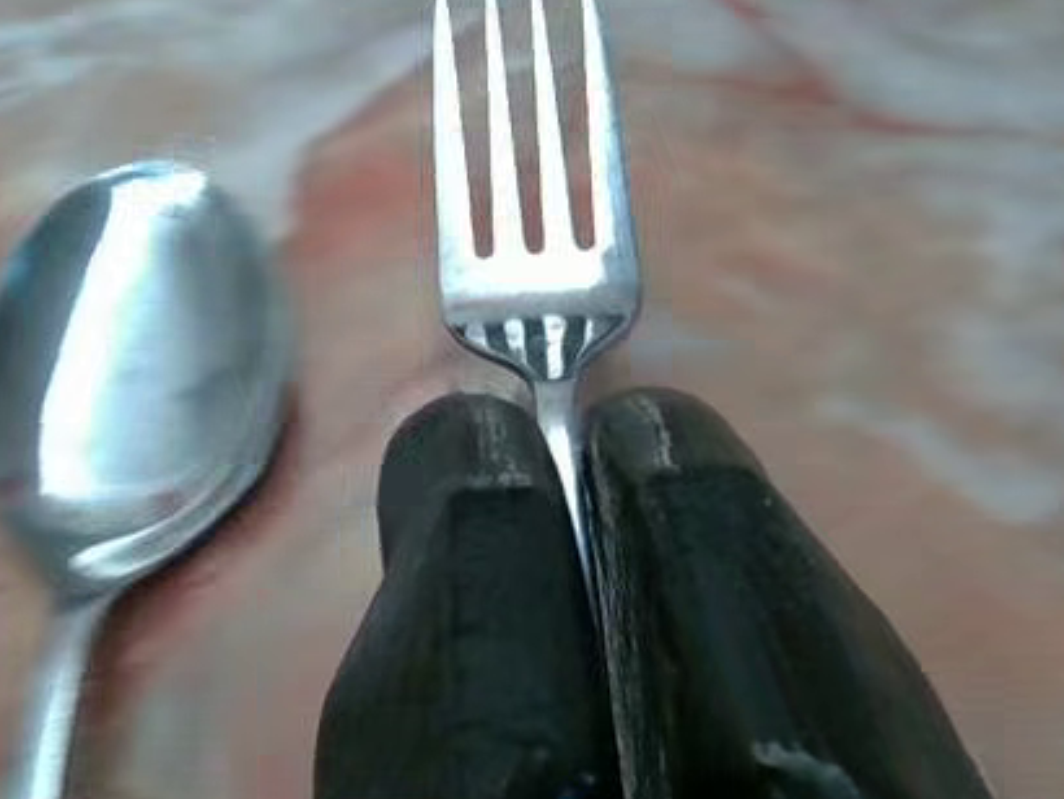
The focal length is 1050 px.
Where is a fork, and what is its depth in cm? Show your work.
Location: (541, 310)
Edges: (439, 285), (639, 276)
Span in pixels = √((639 - 439)² + (285 - 276)²) = 200 px
True span ≈ 2.6 cm
Distance = focal length × true span / span in pixels = 1050 × 2.6 / 200 = 13.7 cm
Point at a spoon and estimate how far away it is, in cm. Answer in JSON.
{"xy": [131, 380], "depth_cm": 12.0}
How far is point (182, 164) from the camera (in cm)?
17.6
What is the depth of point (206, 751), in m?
0.11
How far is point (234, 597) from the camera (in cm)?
12.0
